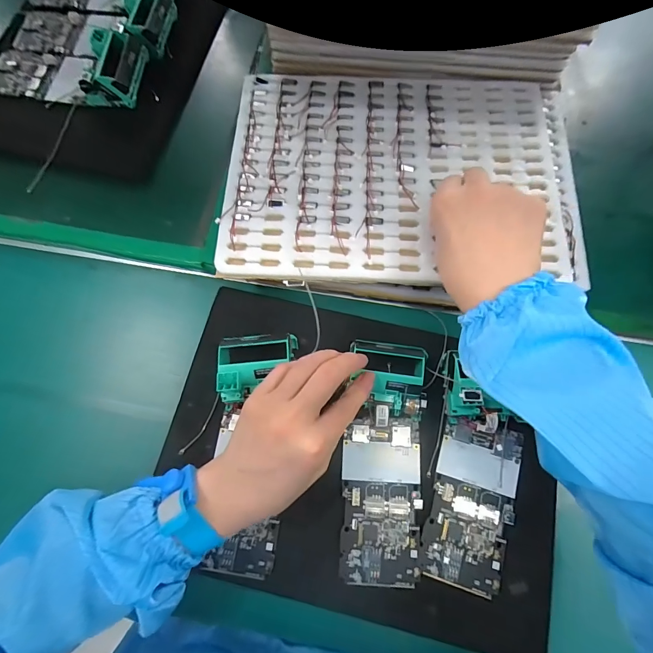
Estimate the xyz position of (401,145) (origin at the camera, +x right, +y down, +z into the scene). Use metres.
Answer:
(0.074, -0.178, 0.357)

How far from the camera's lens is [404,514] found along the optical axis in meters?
0.309

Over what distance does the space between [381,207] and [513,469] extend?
260 millimetres

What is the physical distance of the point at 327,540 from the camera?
307mm

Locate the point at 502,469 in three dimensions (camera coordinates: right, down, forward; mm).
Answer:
(153, 124, 317)

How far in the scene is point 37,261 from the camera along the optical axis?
2.595 feet

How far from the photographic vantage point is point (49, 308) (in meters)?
0.901

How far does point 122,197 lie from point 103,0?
253 mm

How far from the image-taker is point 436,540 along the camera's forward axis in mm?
303

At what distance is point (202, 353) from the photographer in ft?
1.165

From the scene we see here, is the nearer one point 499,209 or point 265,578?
point 499,209

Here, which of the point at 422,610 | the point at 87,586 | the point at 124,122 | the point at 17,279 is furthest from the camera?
the point at 17,279

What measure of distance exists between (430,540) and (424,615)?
0.178 feet

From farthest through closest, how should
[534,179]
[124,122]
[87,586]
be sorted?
1. [124,122]
2. [534,179]
3. [87,586]

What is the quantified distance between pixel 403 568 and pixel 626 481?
7.48 inches

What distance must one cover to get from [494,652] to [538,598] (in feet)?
0.176

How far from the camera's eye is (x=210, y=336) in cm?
35.9

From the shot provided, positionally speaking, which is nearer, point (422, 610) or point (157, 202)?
point (422, 610)

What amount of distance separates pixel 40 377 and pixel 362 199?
41.09 inches

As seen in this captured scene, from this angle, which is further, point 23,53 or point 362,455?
point 23,53

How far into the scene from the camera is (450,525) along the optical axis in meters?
0.305

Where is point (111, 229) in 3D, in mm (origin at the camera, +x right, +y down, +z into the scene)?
(-235, -106, 399)

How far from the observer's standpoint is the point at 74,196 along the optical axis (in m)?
0.372
